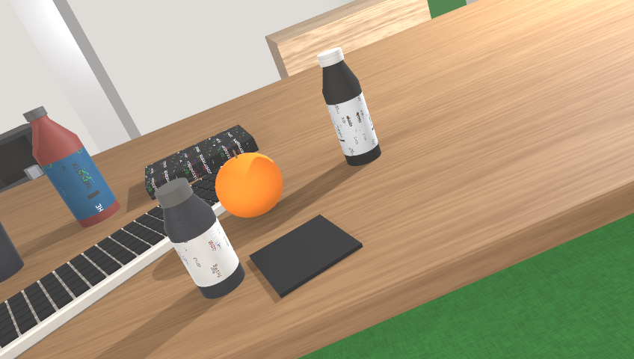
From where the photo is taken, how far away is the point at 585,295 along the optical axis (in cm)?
110.6

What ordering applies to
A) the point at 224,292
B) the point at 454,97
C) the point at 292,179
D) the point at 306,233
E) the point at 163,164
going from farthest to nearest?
the point at 163,164, the point at 454,97, the point at 292,179, the point at 306,233, the point at 224,292

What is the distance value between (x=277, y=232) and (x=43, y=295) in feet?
0.916

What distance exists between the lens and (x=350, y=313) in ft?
1.115

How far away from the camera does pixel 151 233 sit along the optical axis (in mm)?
551

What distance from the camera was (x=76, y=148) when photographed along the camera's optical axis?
0.683 m

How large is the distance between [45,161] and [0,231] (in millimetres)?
116

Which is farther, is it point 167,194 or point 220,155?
point 220,155

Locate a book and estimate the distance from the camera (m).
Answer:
[199,158], 0.746 m

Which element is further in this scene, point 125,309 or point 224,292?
point 125,309

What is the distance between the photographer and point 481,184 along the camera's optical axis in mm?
421

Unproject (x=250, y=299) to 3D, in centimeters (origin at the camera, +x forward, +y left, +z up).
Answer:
(38.7, 5.9, -10.6)

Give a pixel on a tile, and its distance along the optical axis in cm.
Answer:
(303, 254), 41.3 cm

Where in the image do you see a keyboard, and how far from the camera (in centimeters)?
(90,277), 50.1 centimeters

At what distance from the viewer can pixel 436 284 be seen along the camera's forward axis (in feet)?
1.134

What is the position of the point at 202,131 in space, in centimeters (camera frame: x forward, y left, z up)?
(104.0, 27.2, 11.4)

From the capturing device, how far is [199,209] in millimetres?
384

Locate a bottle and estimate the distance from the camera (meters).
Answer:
[348,109], 0.524 meters

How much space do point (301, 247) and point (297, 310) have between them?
0.082m

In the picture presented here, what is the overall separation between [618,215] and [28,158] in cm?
174.1

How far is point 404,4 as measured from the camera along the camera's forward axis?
1629 millimetres
